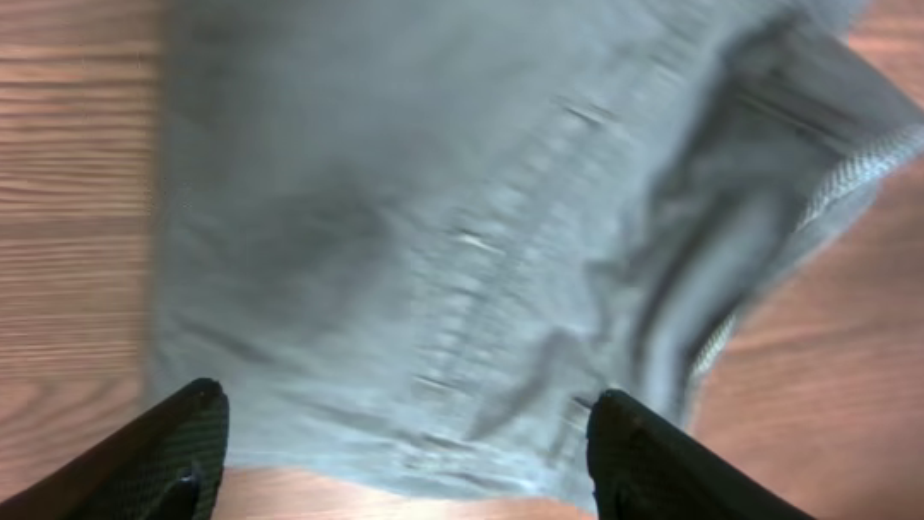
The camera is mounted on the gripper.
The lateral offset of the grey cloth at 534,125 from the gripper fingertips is 0.052 m to the right.
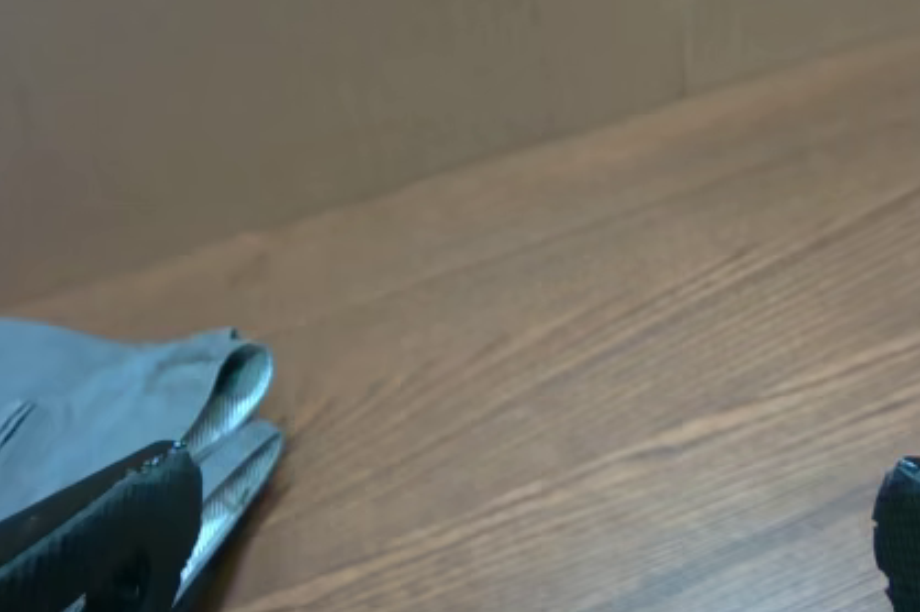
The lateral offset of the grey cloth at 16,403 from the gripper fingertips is 0.266 m to the left.
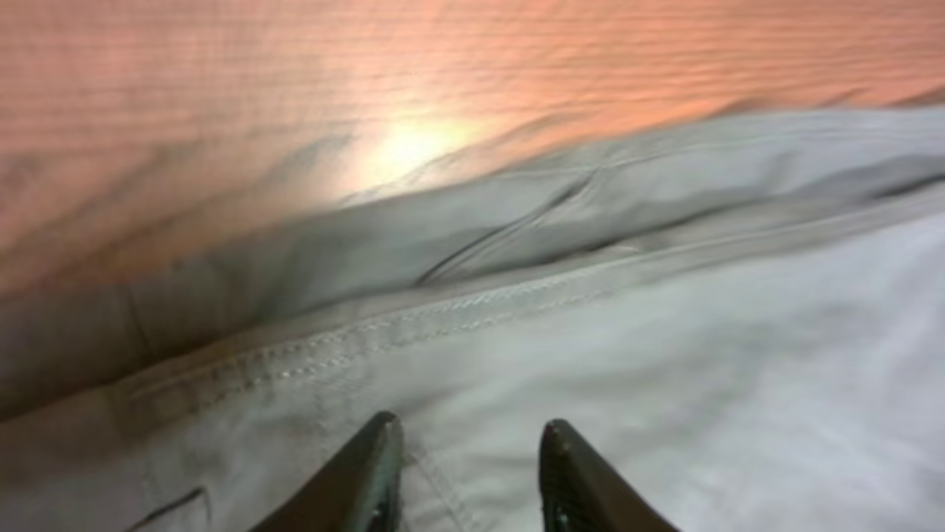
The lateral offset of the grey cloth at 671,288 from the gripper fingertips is 0.083 m to the right.
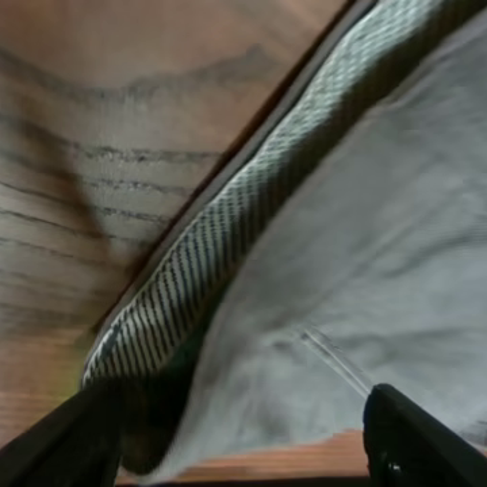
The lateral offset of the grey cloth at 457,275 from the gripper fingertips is 0.057 m to the right.
